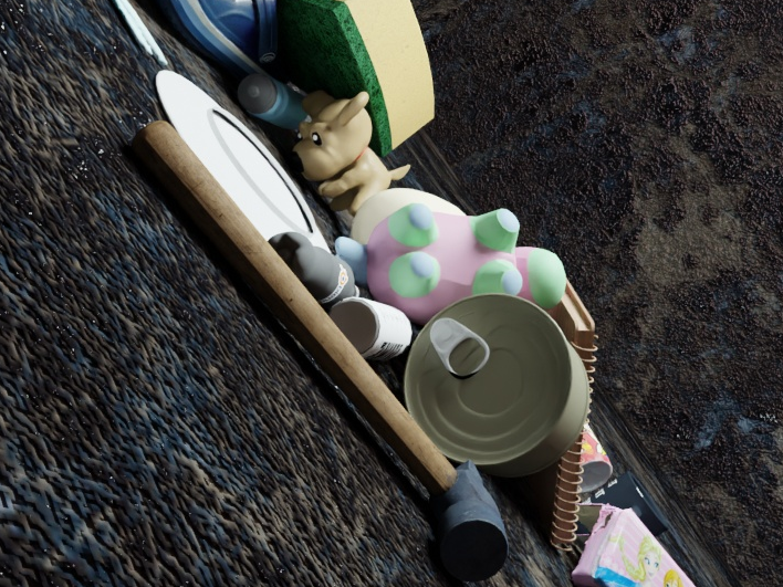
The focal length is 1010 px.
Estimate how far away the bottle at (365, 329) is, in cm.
73.3
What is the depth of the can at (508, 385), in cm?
76.1
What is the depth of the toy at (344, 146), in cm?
97.6
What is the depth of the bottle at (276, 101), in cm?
99.0
